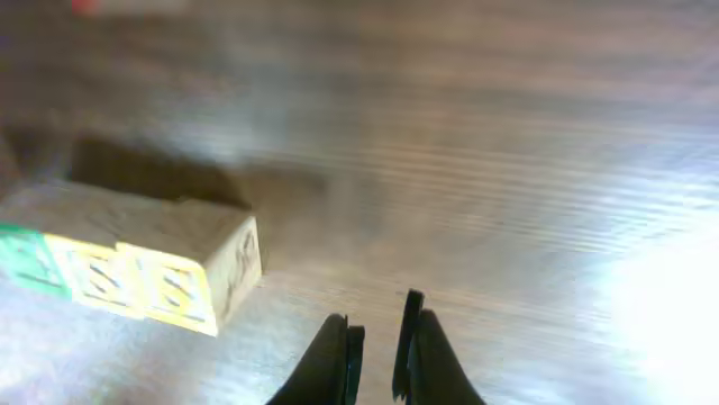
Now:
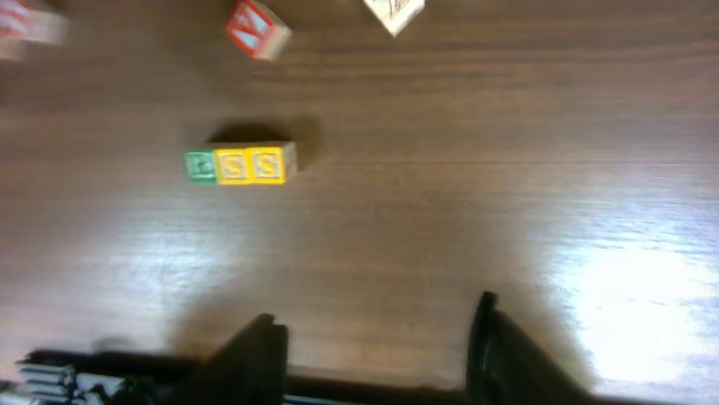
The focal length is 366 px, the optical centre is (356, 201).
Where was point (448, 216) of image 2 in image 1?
out of view
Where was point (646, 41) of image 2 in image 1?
out of view
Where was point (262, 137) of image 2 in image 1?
[184, 197]
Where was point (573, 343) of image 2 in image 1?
out of view
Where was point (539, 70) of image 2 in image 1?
out of view
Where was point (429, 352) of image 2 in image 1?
on the gripper
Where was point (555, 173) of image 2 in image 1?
out of view
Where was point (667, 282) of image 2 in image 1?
out of view
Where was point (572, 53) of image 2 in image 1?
out of view
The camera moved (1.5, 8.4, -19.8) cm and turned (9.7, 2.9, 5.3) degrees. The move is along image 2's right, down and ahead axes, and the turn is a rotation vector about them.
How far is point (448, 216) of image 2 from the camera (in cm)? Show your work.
Match in image 1: out of view, so can't triangulate
Estimated depth: about 31.5 cm
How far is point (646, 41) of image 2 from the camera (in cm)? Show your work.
Match in image 1: out of view, so can't triangulate
Estimated depth: about 24.6 cm
